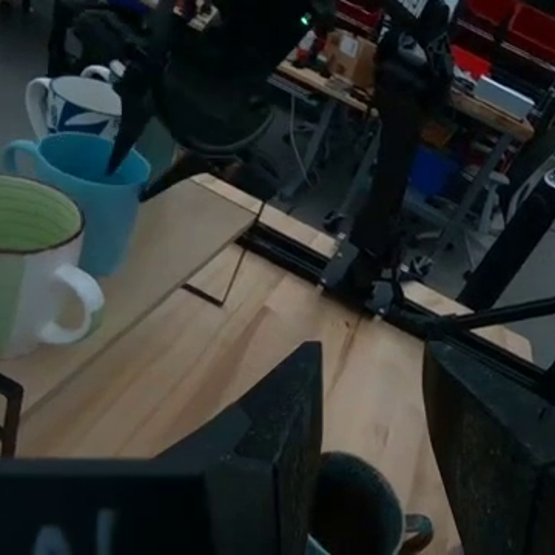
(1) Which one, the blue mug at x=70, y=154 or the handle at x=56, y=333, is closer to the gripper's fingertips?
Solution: handle
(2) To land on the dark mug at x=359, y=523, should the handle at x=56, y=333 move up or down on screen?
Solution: down
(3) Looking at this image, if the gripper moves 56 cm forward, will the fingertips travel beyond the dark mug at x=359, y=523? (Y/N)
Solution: Y
